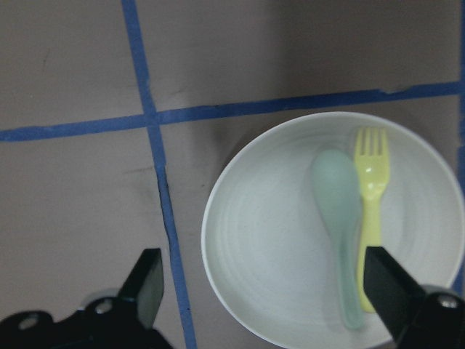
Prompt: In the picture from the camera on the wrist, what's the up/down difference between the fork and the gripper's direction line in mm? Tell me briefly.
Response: Just 36 mm up.

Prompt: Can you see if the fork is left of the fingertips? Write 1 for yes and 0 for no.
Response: 0

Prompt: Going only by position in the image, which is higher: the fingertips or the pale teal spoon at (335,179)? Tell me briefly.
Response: In the image, the pale teal spoon at (335,179) appears higher than the fingertips.

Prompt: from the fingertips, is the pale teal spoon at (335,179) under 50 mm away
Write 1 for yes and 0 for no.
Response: 0

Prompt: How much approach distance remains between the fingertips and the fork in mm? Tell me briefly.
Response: 102 mm forward.

